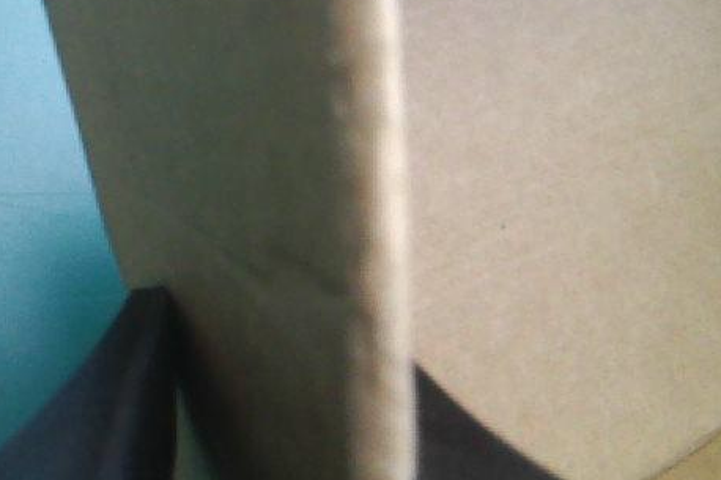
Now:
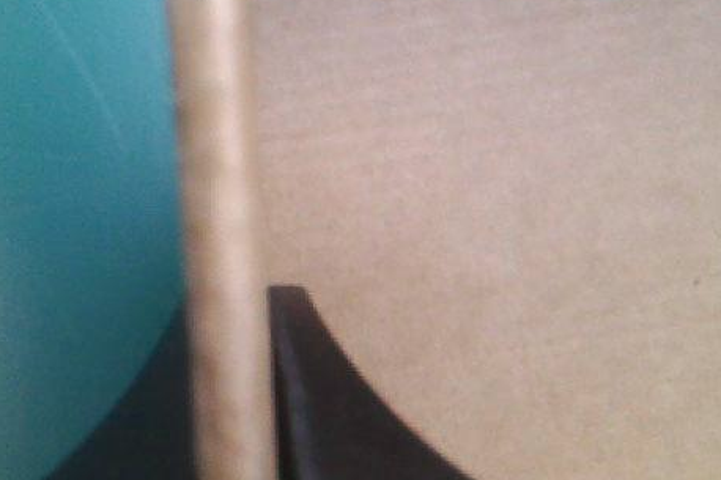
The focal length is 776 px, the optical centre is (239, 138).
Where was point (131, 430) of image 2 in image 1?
on the gripper
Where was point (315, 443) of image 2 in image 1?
on the gripper
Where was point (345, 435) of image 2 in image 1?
on the gripper
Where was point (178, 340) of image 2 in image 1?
on the gripper
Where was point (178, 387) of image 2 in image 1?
on the gripper
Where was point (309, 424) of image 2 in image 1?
on the gripper
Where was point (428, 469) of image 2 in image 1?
on the gripper
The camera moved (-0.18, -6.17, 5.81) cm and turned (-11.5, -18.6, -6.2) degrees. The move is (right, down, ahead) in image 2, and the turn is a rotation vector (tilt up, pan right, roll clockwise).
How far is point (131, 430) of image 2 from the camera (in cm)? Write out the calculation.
Same point in image 1: it moves with the camera, so can't triangulate
Depth by eye ≈ 7.9 cm
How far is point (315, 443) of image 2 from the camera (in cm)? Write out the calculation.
Same point in image 1: it moves with the camera, so can't triangulate
Depth by eye ≈ 7.5 cm
